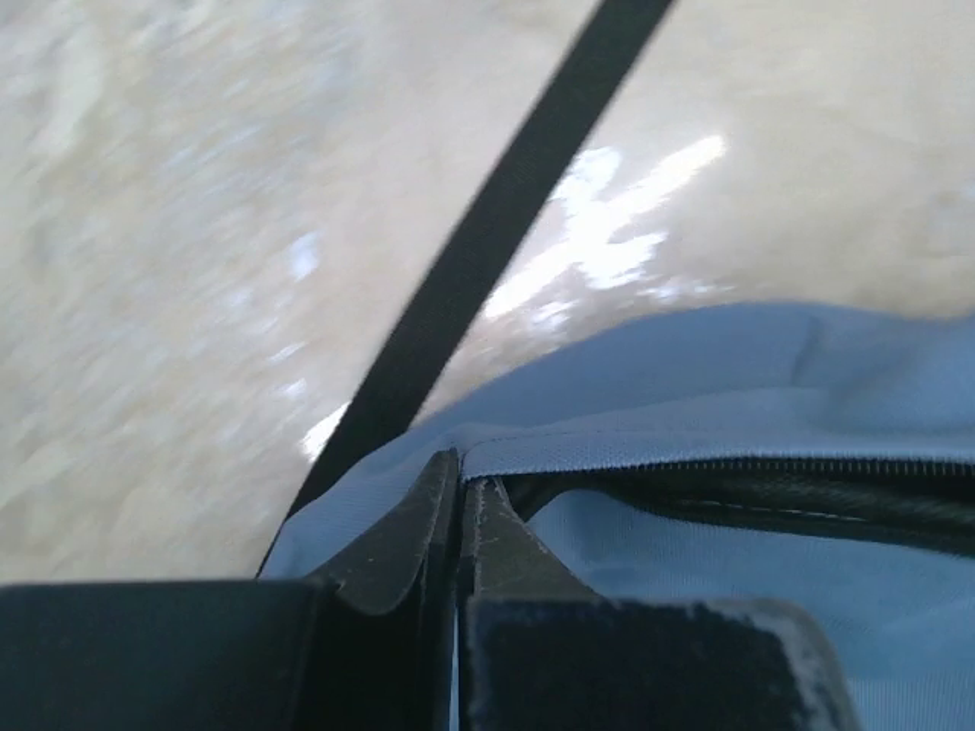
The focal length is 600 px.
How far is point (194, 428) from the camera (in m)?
0.230
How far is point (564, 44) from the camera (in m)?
0.237
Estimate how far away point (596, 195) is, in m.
0.238
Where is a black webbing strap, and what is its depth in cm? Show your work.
Pixel: (482, 244)
Edges: (448, 239), (501, 271)
Apparent span = √((501 - 448)² + (271 - 239)²) = 62 px
Actual span ≈ 2.5 cm
Depth = focal length × actual span / apparent span = 600 × 2.5 / 62 = 24.2 cm
